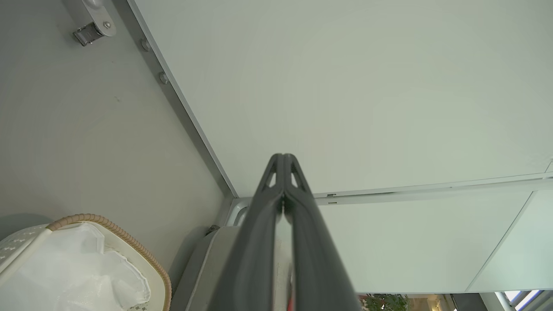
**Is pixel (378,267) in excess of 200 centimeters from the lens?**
No

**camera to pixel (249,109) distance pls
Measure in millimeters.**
648

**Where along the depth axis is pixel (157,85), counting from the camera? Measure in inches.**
24

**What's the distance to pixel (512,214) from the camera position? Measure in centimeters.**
72

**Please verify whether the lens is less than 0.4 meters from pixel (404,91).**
No

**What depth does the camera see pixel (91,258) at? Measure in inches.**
14

